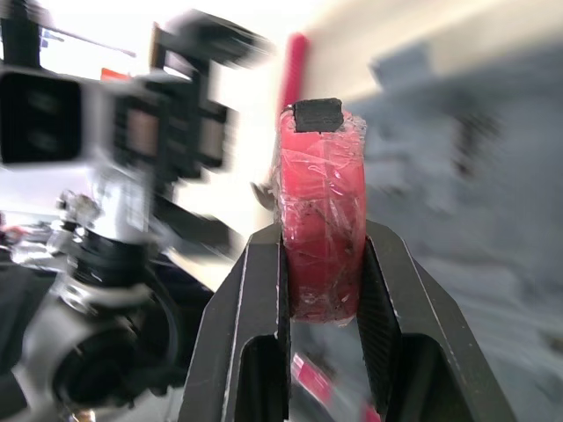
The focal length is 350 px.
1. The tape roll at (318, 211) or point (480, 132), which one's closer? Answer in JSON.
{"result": "tape roll at (318, 211)"}
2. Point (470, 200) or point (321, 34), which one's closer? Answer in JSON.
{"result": "point (470, 200)"}
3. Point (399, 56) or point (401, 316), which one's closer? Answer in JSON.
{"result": "point (401, 316)"}
